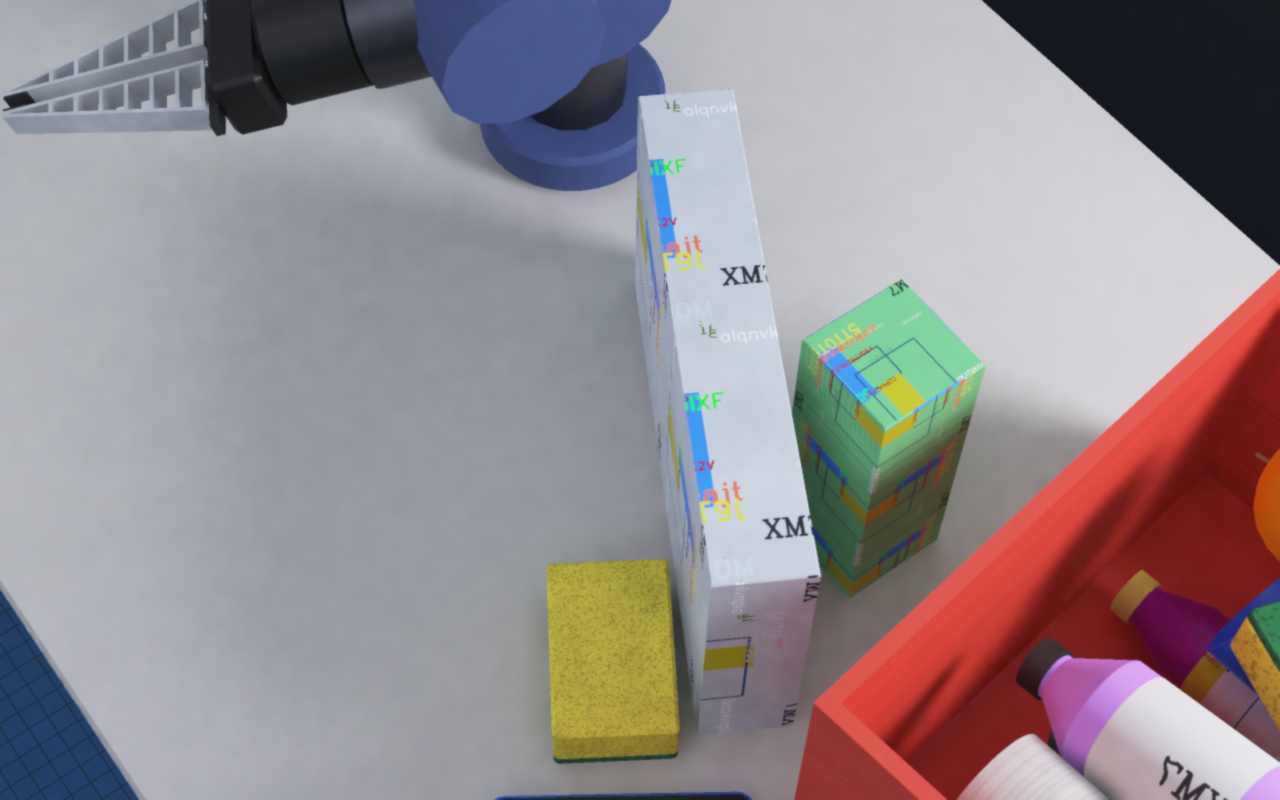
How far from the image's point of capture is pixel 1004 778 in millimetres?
1008

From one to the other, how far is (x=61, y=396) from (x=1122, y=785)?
69.8 cm

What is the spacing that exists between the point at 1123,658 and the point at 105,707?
59.4 cm

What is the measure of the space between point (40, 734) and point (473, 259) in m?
0.990

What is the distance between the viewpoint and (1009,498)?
4.190 feet

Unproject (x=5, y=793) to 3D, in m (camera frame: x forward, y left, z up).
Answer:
(2.072, 0.635, -0.394)

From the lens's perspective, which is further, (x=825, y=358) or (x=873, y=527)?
(x=873, y=527)

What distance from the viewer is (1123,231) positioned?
1388 mm

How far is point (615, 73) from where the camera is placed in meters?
1.358

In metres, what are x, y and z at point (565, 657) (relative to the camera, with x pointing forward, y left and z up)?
(1.174, 0.042, -0.146)

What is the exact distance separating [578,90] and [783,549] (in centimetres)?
42.8

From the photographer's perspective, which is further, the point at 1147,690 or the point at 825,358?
the point at 825,358

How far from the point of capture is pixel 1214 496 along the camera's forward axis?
1.276 meters

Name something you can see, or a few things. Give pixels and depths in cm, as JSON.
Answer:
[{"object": "box", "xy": [881, 432], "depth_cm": 107.9}]

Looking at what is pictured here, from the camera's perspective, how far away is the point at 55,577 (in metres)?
1.241

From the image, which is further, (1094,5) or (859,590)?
(1094,5)

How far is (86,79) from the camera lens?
1171 mm

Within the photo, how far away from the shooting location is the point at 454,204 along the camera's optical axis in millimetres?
1393
